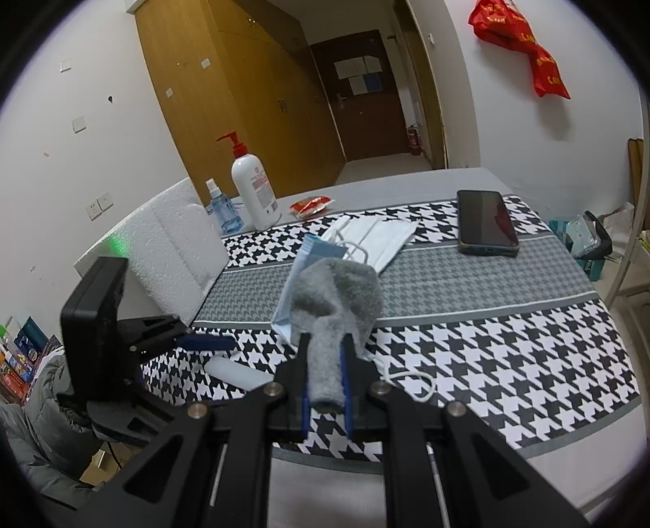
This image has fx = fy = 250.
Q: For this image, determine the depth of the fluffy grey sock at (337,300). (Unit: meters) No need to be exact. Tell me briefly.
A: From the viewpoint of this photo, the fluffy grey sock at (337,300) is 0.13 m away.
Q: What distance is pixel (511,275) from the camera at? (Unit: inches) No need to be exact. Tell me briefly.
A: Pixel (511,275) lies at roughly 8 in from the camera.
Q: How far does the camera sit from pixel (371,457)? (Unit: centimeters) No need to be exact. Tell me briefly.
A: From the viewpoint of this photo, pixel (371,457) is 13 cm away.
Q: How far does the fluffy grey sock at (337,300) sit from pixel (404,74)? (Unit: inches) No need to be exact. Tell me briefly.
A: The fluffy grey sock at (337,300) lies at a distance from pixel (404,74) of about 153 in.
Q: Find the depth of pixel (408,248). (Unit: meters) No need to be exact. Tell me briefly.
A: Along the camera's viewing axis, pixel (408,248) is 0.29 m out.
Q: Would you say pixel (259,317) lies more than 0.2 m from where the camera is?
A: yes
